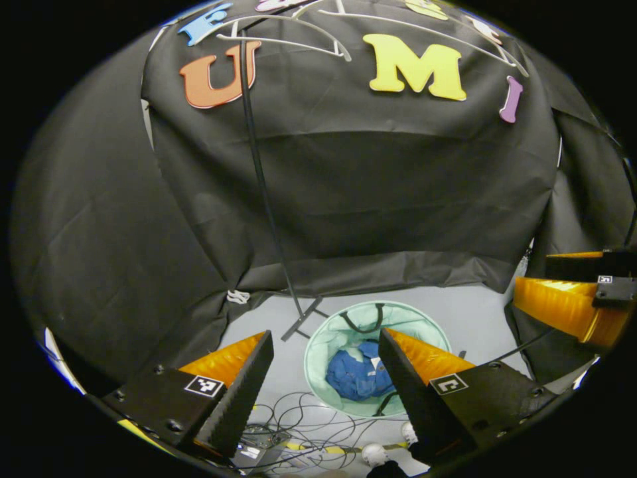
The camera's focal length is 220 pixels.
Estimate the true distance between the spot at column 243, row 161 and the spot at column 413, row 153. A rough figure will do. 56 centimeters
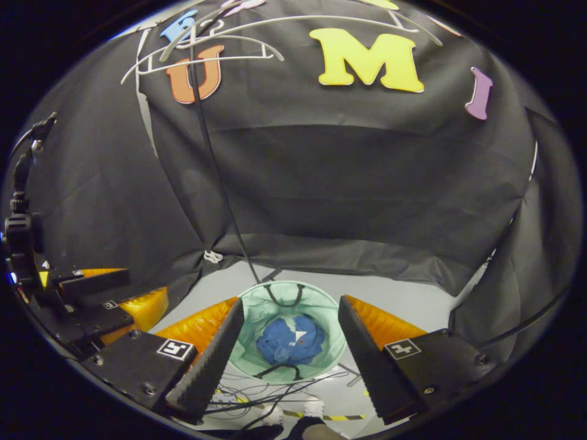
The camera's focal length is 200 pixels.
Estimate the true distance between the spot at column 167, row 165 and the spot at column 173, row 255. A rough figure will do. 61 centimeters
